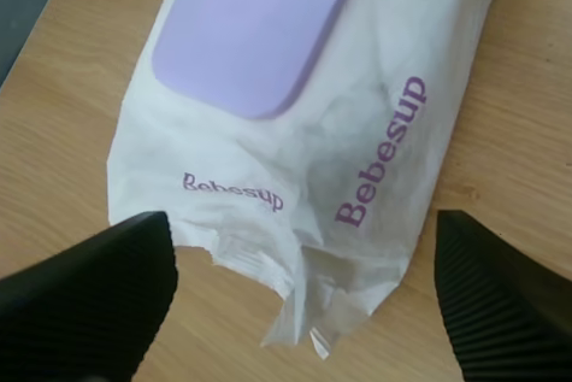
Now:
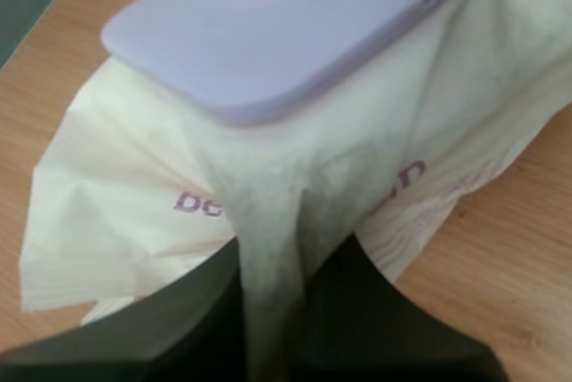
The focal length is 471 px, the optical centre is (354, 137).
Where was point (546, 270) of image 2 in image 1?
[488, 134]
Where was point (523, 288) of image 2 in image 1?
[467, 151]
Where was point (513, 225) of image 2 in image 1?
[462, 98]
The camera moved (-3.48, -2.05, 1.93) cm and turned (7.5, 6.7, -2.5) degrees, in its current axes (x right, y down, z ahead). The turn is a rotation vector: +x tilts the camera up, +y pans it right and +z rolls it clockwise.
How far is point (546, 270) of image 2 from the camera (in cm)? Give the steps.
Same point in image 1: (488, 134)
Lens distortion: small
Corrected for the turn = (488, 134) rotated by (-7.5, -6.7, 2.5) degrees = (430, 200)
Disparity in x = 430 - 546 = -116 px
Pixels from centre = 430 - 354 = 76 px
Depth = (focal length * move right - pixels from centre * move ahead) / disparity = (471 * (-3.48) - 76 * 1.93) / (-116) = (-1639.08 - 146.68) / (-116) = -1785.76 / (-116) = 15.4 cm
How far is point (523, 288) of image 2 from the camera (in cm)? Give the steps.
Same point in image 1: (467, 151)
Lens distortion: small
Corrected for the turn = (467, 151) rotated by (-7.5, -6.7, 2.5) degrees = (409, 216)
Disparity in x = 409 - 523 = -114 px
Pixels from centre = 409 - 354 = 55 px
Depth = (focal length * move right - pixels from centre * move ahead) / disparity = (471 * (-3.48) - 55 * 1.93) / (-114) = (-1639.08 - 106.15) / (-114) = -1745.23 / (-114) = 15.3 cm
